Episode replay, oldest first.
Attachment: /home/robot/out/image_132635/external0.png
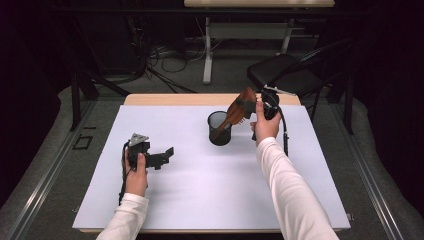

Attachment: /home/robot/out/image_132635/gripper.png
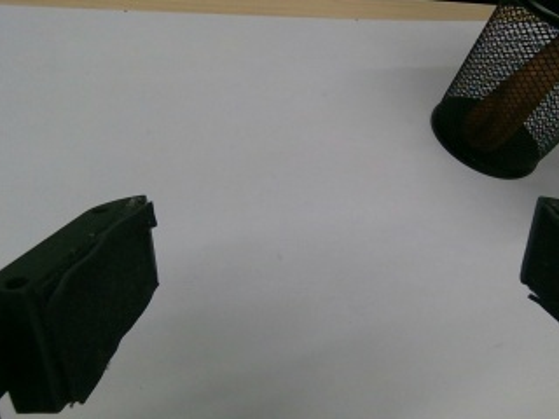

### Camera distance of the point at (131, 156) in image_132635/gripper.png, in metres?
0.207 meters

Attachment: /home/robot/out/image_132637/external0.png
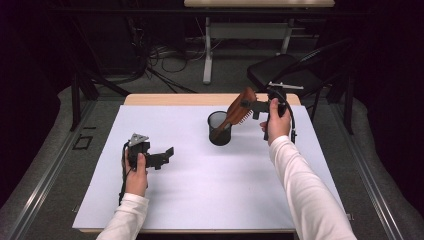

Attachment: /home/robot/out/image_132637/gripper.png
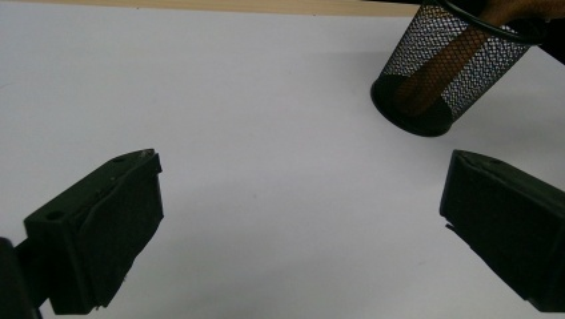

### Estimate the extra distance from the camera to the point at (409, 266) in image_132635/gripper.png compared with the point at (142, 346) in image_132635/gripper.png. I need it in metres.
0.042 meters

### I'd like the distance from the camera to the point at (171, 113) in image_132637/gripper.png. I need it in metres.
0.208 meters

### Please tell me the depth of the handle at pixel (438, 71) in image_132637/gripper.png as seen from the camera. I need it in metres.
0.219 meters

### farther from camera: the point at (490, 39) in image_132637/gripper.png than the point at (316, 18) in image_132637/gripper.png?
No

